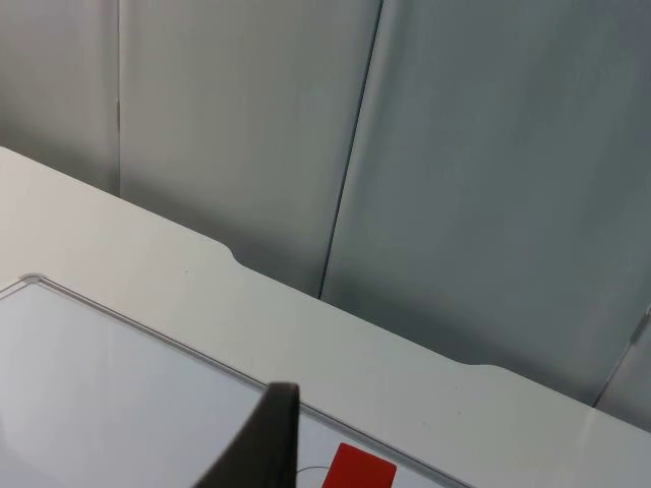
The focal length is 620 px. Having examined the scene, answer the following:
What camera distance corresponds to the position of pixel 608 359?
758mm

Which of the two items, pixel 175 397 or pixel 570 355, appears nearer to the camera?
pixel 175 397

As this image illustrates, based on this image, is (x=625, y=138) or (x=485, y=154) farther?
(x=485, y=154)

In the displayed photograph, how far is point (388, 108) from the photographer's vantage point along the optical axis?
74.9 centimetres

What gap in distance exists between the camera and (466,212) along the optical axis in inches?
29.93

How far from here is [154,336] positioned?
71.3 cm

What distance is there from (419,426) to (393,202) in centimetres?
28.5

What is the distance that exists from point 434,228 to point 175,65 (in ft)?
1.405

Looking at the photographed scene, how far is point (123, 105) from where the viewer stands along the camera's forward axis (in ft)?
3.132

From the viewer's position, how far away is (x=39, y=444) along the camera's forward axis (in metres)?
0.563

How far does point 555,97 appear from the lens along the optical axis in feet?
2.148

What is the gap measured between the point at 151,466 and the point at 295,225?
0.423m

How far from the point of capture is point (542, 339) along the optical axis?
0.787 m

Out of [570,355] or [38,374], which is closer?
[38,374]

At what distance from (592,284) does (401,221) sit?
0.788 ft

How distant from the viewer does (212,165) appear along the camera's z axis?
92.3 cm

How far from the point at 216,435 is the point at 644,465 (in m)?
0.474

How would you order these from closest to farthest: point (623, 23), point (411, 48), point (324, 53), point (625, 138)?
point (623, 23) < point (625, 138) < point (411, 48) < point (324, 53)

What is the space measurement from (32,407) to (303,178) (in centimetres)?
44.0

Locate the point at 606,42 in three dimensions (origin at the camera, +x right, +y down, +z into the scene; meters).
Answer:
(0.275, -0.215, 0.611)

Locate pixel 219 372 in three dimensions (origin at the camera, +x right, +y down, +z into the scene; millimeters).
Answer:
(-116, 122, 683)

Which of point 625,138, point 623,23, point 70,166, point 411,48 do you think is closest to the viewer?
point 623,23

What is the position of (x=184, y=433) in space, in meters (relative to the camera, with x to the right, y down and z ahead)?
(-0.136, 0.167, 0.604)
